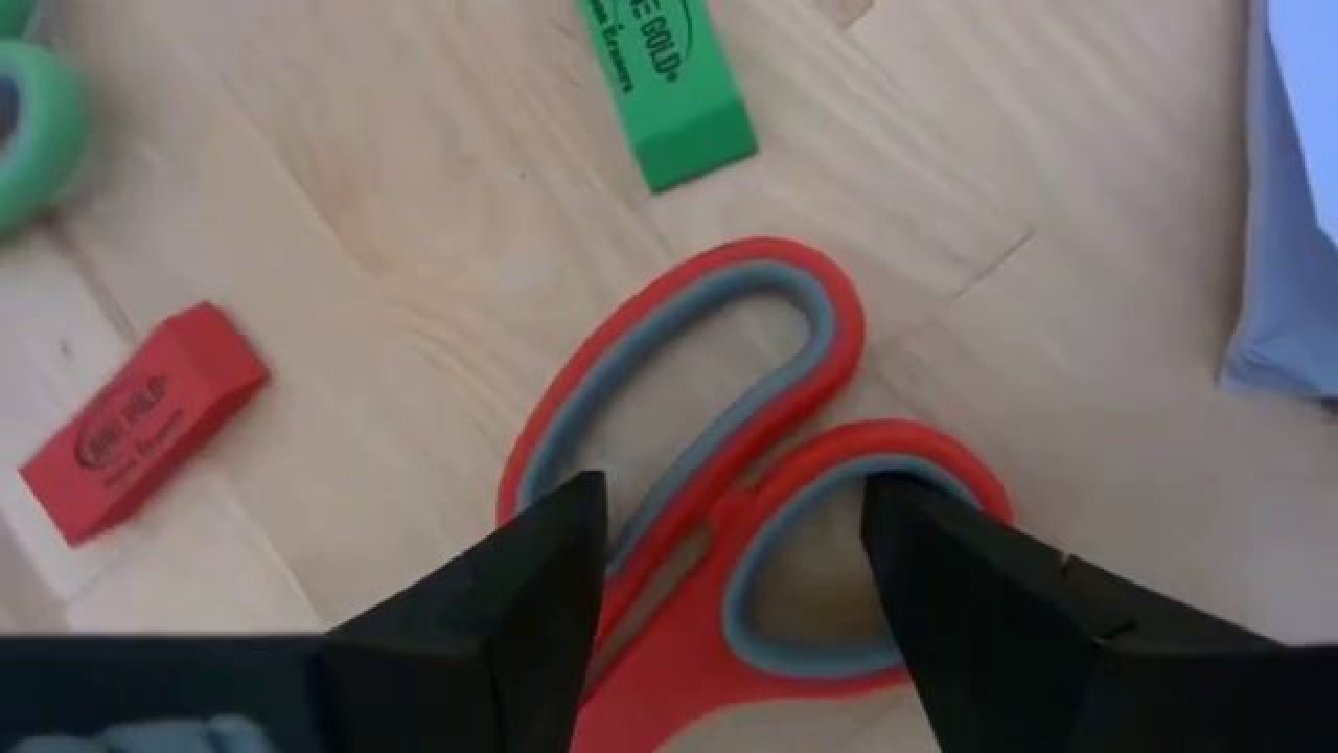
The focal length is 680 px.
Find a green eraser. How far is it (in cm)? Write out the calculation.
Pixel: (653, 34)
Endpoints: (614, 97), (724, 56)
Size in pixels = √((724 - 614)² + (97 - 56)²) = 117 px
Physical size ≈ 1.7 cm
Distance = focal length · physical size / size in pixels = 680 · 1.7 / 117 = 9.9 cm
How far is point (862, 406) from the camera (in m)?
0.10
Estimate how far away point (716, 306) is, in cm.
10.3
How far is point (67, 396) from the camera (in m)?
0.12
